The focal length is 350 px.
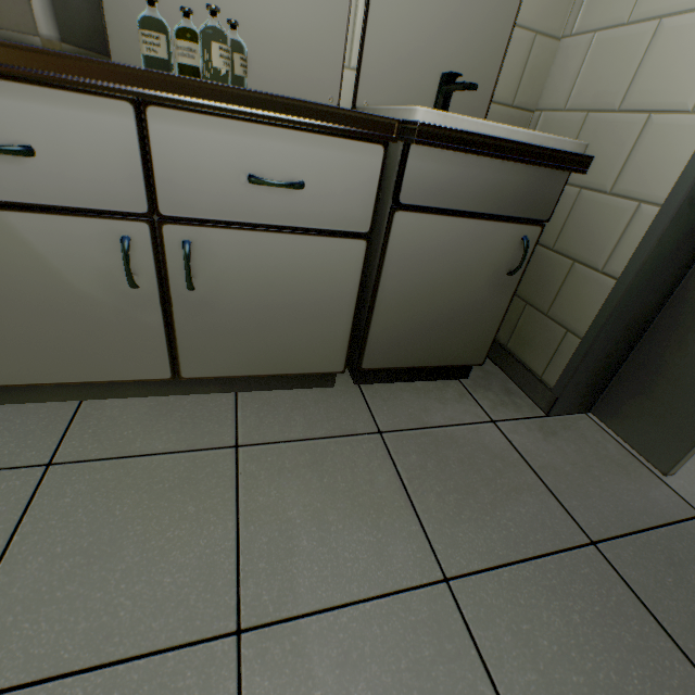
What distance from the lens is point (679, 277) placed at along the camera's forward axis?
1233mm

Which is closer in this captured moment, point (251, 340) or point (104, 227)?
point (104, 227)

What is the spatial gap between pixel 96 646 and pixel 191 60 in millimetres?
1498

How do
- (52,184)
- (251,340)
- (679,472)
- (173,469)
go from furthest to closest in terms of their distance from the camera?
(679,472) → (251,340) → (173,469) → (52,184)

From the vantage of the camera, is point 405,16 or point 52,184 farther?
point 405,16

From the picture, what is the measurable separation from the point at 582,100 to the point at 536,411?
126 centimetres

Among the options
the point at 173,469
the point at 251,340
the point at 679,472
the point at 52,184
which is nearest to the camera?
the point at 52,184

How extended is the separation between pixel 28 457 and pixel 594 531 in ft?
5.50

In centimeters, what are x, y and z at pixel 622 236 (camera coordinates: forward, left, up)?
(122, -97, 39)

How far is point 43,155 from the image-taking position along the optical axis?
0.78 meters

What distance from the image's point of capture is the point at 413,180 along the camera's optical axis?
3.35 ft

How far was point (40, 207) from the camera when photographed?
0.84 m

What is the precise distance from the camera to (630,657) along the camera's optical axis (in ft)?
2.62

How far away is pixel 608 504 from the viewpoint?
45.6 inches

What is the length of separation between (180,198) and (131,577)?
2.98 feet

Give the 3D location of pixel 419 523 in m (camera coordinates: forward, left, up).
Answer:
(1.00, -0.21, -0.51)

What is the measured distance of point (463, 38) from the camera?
1335mm

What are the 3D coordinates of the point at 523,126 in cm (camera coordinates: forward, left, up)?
(159, -81, 101)

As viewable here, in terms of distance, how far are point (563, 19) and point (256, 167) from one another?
4.85ft

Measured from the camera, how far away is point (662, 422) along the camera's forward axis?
1.31 m

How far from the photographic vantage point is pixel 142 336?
1.07 metres

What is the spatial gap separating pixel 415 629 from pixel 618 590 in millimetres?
586

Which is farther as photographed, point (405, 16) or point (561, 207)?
point (561, 207)
